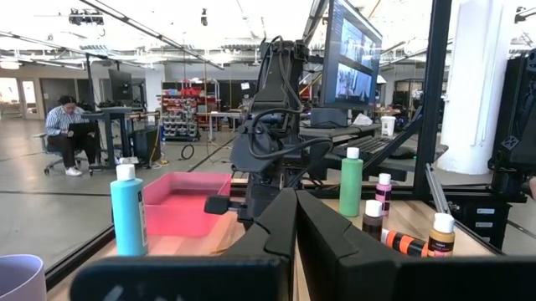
Input: To touch the lilac cup @ <23, 287>, would the camera have to travel farther than the blue bottle @ <126, 187> is from it? Format: JSON
Output: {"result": "no"}
Input: Does the lilac cup @ <23, 287> fall inside the left half of the frame? Format: JSON
Output: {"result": "yes"}
Input: By the rule that equal-sized things look smaller with distance, which of two equal-sized objects at these positions would seem largest, the lilac cup @ <23, 287> or the blue bottle @ <126, 187>? Format: JSON
Output: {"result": "the lilac cup"}
Input: If you swept your gaze across the photo from one side edge to the other, which edge, right or left, should you start from to reach the blue bottle @ <126, 187> as late as possible? Format: JSON
Output: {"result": "right"}
